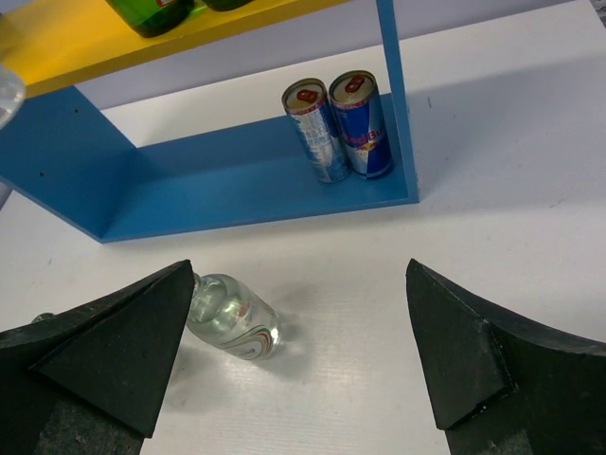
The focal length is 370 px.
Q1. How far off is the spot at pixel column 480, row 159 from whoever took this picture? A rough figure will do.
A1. ~18 inches

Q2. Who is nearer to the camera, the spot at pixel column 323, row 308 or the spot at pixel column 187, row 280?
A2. The spot at pixel column 187, row 280

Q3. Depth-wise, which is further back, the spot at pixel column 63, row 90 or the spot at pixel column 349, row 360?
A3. The spot at pixel column 63, row 90

